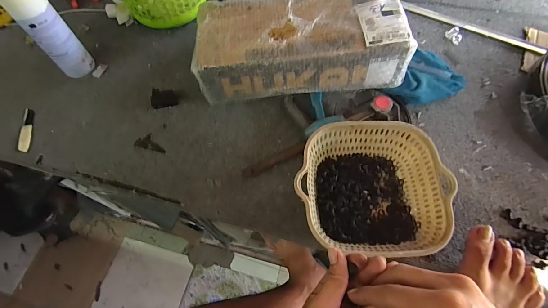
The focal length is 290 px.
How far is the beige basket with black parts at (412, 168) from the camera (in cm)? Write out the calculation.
Edges: (293, 187), (458, 187)
Real size ≈ 25.5 cm
Apparent size = 458 − 293 = 165 px
Depth = focal length × real size ÷ apparent size = 290 × 25.5 ÷ 165 = 44.8 cm
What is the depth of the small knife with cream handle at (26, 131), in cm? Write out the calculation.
Edges: (31, 109), (22, 153)
Real size ≈ 9.2 cm
Apparent size = √((31 − 22)² + (153 − 109)²) = 45 px
Depth = focal length × real size ÷ apparent size = 290 × 9.2 ÷ 45 = 59.3 cm
